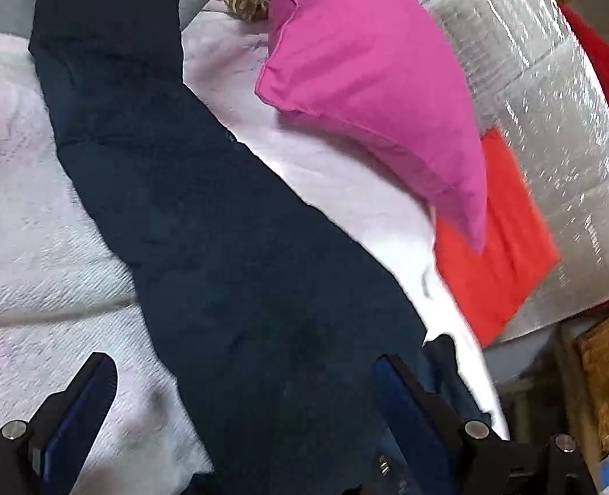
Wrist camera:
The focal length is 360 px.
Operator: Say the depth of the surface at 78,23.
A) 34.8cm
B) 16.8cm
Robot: B)
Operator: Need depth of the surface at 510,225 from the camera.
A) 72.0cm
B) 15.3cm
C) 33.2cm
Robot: A)
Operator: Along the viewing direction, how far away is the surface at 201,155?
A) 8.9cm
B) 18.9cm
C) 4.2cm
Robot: B)
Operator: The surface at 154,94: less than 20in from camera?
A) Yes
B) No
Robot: A)
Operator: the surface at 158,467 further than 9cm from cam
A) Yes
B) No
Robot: A)
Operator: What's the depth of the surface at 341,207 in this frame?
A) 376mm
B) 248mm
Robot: A)
